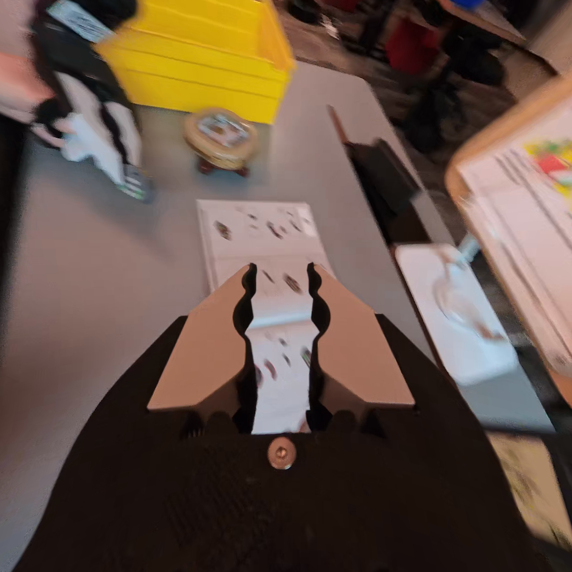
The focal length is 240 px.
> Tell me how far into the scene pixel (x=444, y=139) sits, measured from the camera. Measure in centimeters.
The scene depth at pixel (x=444, y=139) is 228.8 cm.
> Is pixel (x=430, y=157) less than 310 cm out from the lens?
Yes
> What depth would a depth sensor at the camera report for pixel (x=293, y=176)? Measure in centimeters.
By my estimate, pixel (x=293, y=176) is 42.5 cm from the camera.
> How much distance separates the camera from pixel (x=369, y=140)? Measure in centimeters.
The range from the camera to pixel (x=369, y=140) is 54.7 cm.
